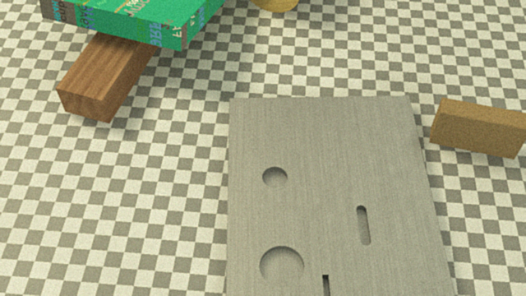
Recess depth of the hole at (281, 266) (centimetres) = 0.5
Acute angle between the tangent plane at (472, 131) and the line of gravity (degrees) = 0
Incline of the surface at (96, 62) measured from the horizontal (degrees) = 0
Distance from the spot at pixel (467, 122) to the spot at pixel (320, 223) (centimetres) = 13.3
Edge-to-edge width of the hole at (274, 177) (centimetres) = 1.9
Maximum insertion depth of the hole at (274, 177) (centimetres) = 0.6
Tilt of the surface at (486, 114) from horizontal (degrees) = 0
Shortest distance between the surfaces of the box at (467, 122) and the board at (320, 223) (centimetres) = 1.1
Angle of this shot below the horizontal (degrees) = 53
